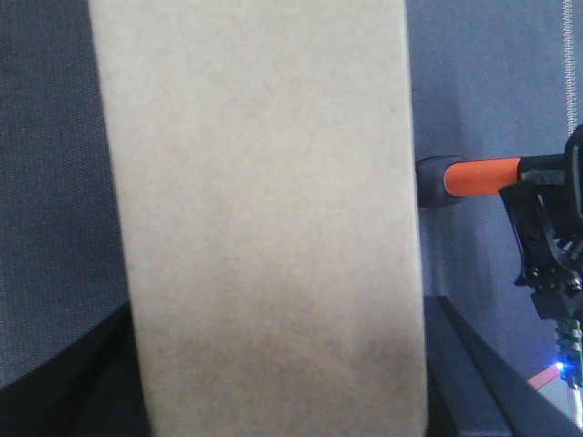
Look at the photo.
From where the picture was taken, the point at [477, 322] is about 0.483 m away.
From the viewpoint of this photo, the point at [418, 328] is 0.076 m away.
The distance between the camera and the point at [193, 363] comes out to 0.076 m.
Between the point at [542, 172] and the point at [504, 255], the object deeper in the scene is the point at [504, 255].
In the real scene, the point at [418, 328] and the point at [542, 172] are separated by 0.264 m, point to point.
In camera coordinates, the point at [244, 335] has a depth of 0.076 m.
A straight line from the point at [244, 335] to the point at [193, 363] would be 0.010 m long.
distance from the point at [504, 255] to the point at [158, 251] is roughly 0.524 m
